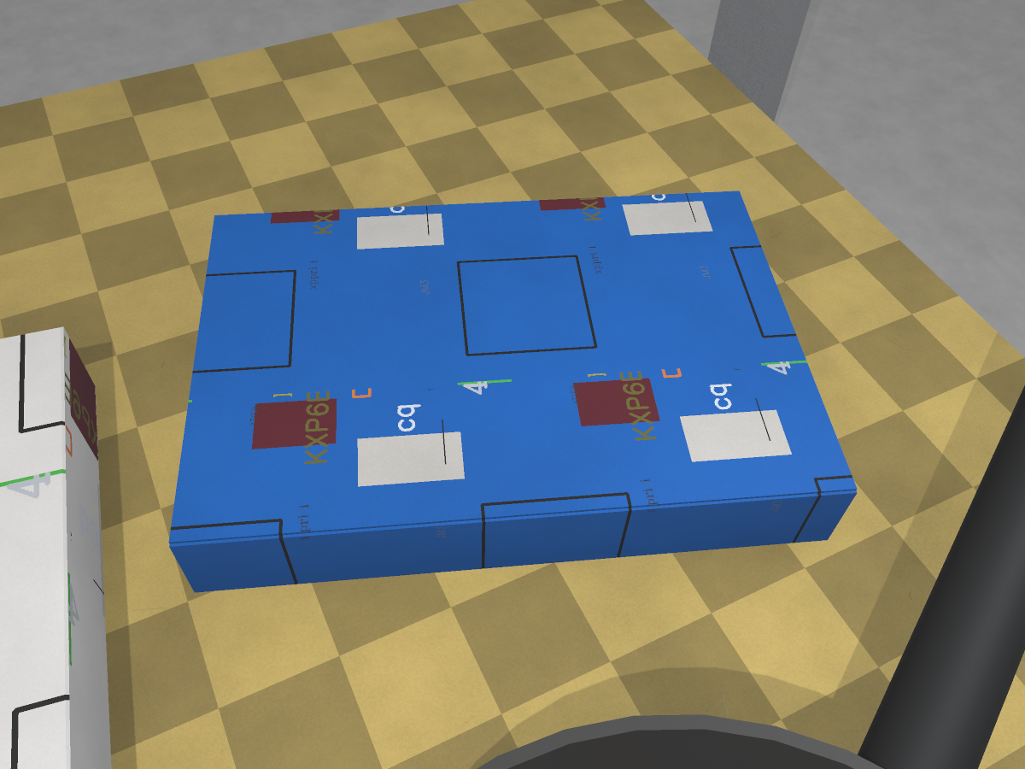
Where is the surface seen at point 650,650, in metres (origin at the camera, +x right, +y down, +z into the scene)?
(0.045, 0.087, 0.297)

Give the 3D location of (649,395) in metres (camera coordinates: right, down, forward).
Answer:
(0.048, 0.004, 0.321)

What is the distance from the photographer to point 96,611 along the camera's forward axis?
11.42 inches

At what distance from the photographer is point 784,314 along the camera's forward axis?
0.35 metres

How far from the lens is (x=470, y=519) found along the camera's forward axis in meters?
0.29

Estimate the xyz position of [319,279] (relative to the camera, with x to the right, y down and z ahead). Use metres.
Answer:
(-0.074, -0.040, 0.350)

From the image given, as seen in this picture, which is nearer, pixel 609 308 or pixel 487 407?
pixel 487 407

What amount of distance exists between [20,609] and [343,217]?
0.616ft

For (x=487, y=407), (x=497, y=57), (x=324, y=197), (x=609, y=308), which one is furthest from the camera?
(x=497, y=57)

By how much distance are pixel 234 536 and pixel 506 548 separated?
0.09 meters

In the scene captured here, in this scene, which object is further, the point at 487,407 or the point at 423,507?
the point at 487,407

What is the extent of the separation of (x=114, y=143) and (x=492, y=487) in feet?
0.94

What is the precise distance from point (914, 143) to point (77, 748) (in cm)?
181.5

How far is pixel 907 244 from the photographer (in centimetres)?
155.6

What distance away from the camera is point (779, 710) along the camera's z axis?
0.940ft

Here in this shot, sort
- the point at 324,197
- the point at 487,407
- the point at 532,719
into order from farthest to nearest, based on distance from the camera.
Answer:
the point at 324,197 > the point at 487,407 > the point at 532,719

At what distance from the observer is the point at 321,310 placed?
0.34 metres

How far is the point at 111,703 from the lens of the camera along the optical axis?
0.28 meters

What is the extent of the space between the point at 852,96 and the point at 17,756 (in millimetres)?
1901

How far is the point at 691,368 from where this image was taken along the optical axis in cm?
32.9

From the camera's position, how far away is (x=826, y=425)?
0.32 meters

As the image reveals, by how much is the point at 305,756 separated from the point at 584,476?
12.1 cm
